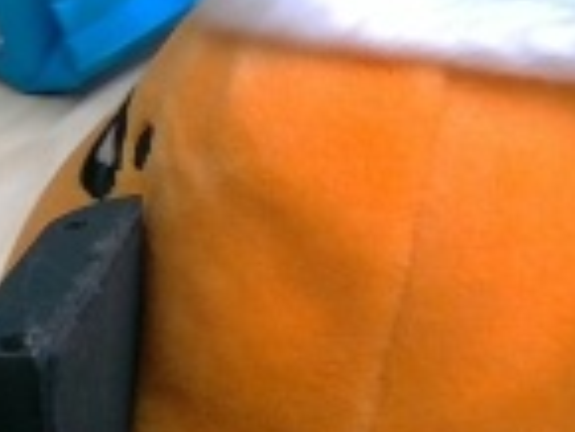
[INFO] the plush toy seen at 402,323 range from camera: 7.9 cm
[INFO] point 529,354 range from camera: 8.0 cm
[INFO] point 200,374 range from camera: 8.5 cm
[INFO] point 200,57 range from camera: 9.1 cm
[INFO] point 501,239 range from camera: 8.1 cm
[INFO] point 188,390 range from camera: 8.6 cm
